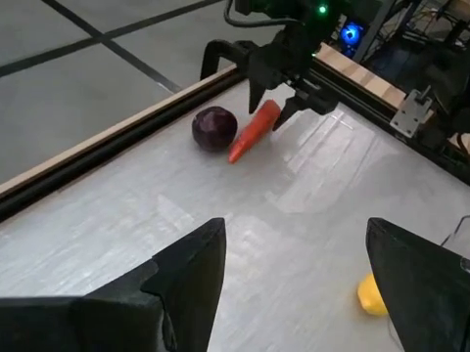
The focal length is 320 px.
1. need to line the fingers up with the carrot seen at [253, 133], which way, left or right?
Left.
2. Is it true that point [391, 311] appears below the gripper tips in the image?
Yes.
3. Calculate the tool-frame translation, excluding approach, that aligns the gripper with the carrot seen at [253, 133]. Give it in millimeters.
34 millimeters left, 47 millimeters down.
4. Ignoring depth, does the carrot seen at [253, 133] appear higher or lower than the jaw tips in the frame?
Higher.
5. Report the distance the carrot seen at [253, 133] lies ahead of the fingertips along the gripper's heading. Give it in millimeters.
396 millimeters.
